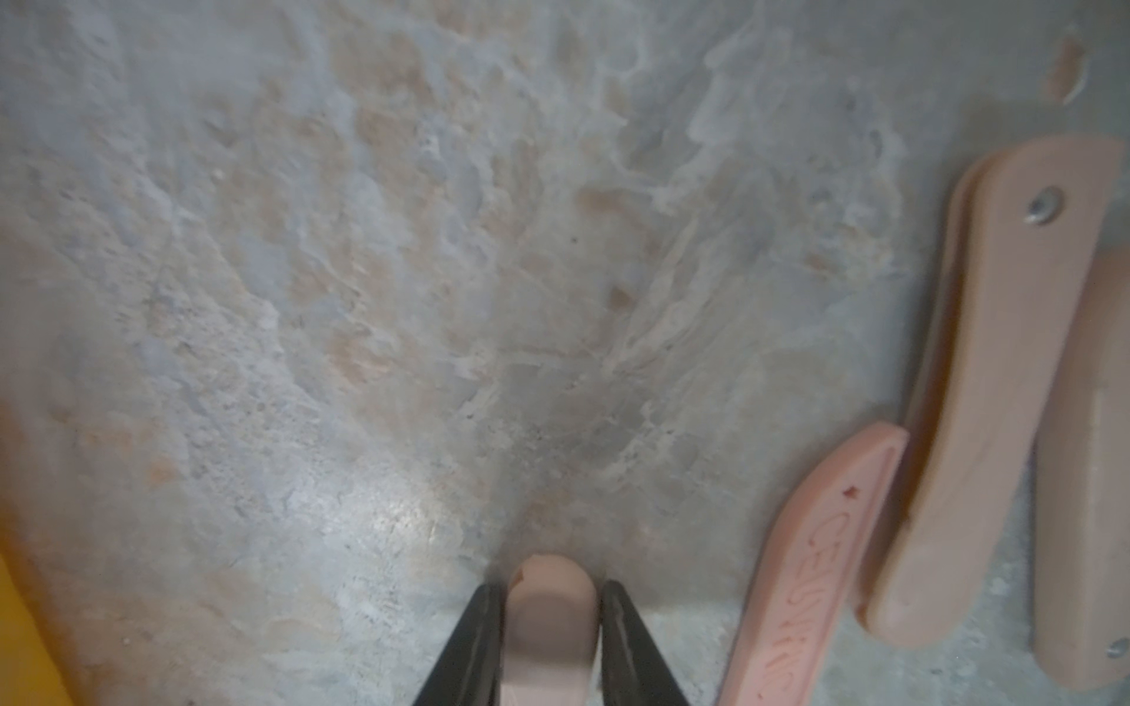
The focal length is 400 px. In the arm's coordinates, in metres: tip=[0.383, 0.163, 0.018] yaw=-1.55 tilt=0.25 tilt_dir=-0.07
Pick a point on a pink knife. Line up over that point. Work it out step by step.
Pink knife: pixel (548, 636)
Where the gripper would land: (552, 595)
Offset right in the image: about -0.001 m
Offset up in the image: about -0.003 m
Image right, in the arm's axes = (cos(yaw), sin(yaw)) = (cos(-1.55), sin(-1.55)) = (0.021, -1.000)
Image up, in the arm's axes = (-sin(yaw), cos(yaw)) = (1.000, 0.021)
Move = offset right * image right + offset up * image up = -0.001 * (0.021, -1.000) + (-0.003) * (1.000, 0.021) = (-0.003, 0.001) m
New position = tip + move = (0.383, 0.163) + (-0.003, 0.001) = (0.380, 0.164) m
Length of the move = sqrt((-0.003)^2 + 0.001^2) = 0.003 m
Lined up before the move (within 0.02 m)? 0.003 < 0.02, so yes
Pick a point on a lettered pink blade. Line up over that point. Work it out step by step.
Lettered pink blade: pixel (807, 580)
Where the gripper would land: (552, 595)
Offset right in the image: about 0.060 m
Offset up in the image: about 0.005 m
Image right, in the arm's axes = (cos(yaw), sin(yaw)) = (cos(-1.55), sin(-1.55)) = (0.021, -1.000)
Image up, in the arm's axes = (-sin(yaw), cos(yaw)) = (1.000, 0.021)
Move = offset right * image right + offset up * image up = 0.060 * (0.021, -1.000) + 0.005 * (1.000, 0.021) = (0.006, -0.060) m
New position = tip + move = (0.383, 0.163) + (0.006, -0.060) = (0.389, 0.103) m
Length of the move = sqrt(0.006^2 + (-0.060)^2) = 0.060 m
Lined up before the move (within 0.02 m)? 0.060 >= 0.02, so no
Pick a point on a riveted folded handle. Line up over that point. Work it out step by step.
Riveted folded handle: pixel (1001, 378)
Where the gripper would land: (552, 595)
Offset right in the image: about 0.086 m
Offset up in the image: about 0.053 m
Image right, in the arm's axes = (cos(yaw), sin(yaw)) = (cos(-1.55), sin(-1.55)) = (0.021, -1.000)
Image up, in the arm's axes = (-sin(yaw), cos(yaw)) = (1.000, 0.021)
Move = offset right * image right + offset up * image up = 0.086 * (0.021, -1.000) + 0.053 * (1.000, 0.021) = (0.055, -0.085) m
New position = tip + move = (0.383, 0.163) + (0.055, -0.085) = (0.438, 0.078) m
Length of the move = sqrt(0.055^2 + (-0.085)^2) = 0.101 m
Lined up before the move (within 0.02 m)? 0.101 >= 0.02, so no
